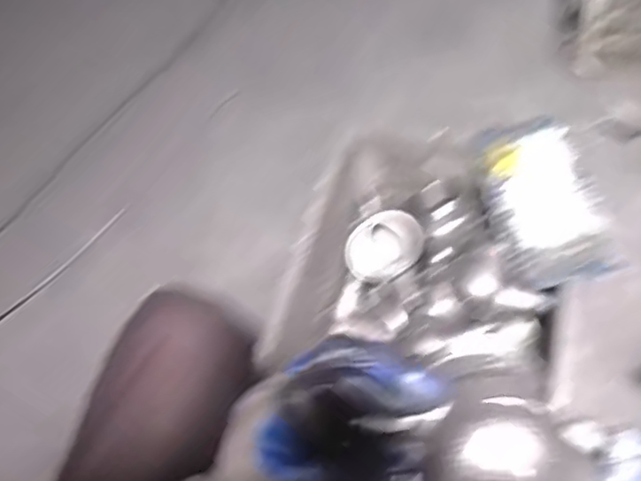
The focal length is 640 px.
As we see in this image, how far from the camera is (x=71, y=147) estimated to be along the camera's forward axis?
4.184 feet

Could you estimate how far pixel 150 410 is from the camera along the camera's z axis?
47.7 cm

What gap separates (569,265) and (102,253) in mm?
769

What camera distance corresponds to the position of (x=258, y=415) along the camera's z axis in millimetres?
312

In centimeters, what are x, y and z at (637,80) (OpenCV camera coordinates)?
(58.7, -29.7, 112.4)

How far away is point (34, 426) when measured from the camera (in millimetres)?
1035

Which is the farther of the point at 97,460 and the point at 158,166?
the point at 158,166

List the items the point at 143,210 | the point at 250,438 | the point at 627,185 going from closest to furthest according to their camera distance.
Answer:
the point at 250,438, the point at 627,185, the point at 143,210

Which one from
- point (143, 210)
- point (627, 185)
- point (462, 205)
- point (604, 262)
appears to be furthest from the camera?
point (143, 210)

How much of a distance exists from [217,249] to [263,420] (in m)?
0.799

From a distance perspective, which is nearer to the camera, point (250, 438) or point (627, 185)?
point (250, 438)

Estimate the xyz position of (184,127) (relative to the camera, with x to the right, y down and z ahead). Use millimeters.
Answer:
(-256, -217, 1277)

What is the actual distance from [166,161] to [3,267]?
1.037 feet

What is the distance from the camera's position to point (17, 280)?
1.080 m

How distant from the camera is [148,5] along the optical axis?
1.872 m

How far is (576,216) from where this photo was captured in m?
0.723

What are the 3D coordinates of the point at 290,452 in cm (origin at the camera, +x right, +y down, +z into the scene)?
(-1.3, 10.0, 30.9)

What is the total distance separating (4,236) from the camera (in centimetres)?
112.8

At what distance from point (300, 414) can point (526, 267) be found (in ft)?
1.579

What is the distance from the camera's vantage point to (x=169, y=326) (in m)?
0.511

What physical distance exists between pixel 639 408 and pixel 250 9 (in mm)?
1085

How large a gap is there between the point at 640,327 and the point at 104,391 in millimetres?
788

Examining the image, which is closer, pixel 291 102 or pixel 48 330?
pixel 48 330
